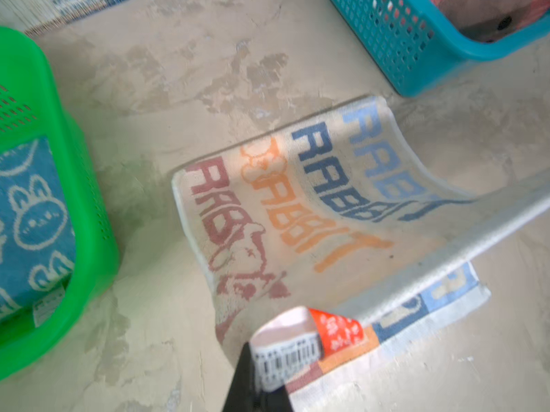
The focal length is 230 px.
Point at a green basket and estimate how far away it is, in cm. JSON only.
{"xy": [1, 109], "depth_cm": 24.3}
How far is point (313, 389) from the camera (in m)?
0.219
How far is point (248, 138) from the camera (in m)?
0.280
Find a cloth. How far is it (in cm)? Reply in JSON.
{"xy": [8, 248], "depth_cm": 21.2}
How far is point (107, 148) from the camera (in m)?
0.278
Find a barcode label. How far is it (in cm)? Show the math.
Location: (281, 359)
Endpoints: (255, 369), (321, 356)
Size in the image = √((321 - 255)² + (369 - 356)²) = 67 px
Real size ≈ 2.1 cm
Distance = focal length × real size / size in the image = 230 × 2.1 / 67 = 7.2 cm
